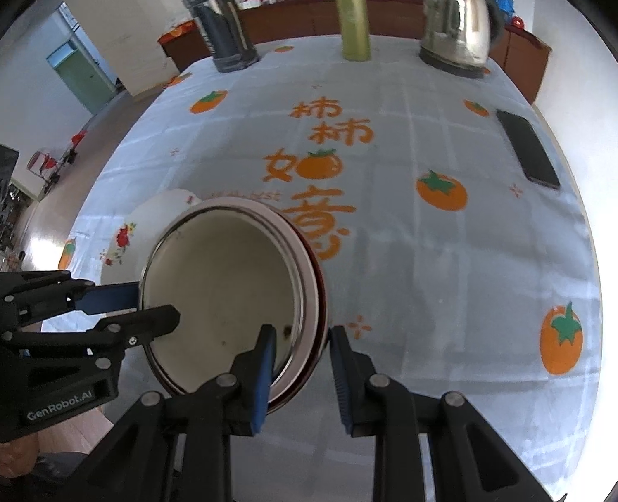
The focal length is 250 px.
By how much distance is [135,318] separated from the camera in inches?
4.34

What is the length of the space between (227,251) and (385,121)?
29.2cm

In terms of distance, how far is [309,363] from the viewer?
103 millimetres

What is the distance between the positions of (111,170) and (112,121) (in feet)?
13.51

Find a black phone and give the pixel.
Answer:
(527,150)

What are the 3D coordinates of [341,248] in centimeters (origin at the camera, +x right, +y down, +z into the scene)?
(3.1, -0.3, 24.6)

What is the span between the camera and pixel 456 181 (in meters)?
0.26

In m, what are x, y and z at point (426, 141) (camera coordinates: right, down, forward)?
(0.157, -0.148, 0.289)

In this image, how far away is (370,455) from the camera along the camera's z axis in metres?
0.16

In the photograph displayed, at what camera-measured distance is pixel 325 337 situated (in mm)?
107

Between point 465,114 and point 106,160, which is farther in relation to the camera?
point 106,160

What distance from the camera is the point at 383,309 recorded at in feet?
0.70

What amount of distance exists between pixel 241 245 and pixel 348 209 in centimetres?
14.4

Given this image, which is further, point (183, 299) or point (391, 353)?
point (391, 353)

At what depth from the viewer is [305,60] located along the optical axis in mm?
454

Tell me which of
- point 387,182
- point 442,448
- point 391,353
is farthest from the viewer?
point 387,182

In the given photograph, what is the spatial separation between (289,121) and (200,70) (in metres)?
0.52

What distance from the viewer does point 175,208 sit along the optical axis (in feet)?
0.88
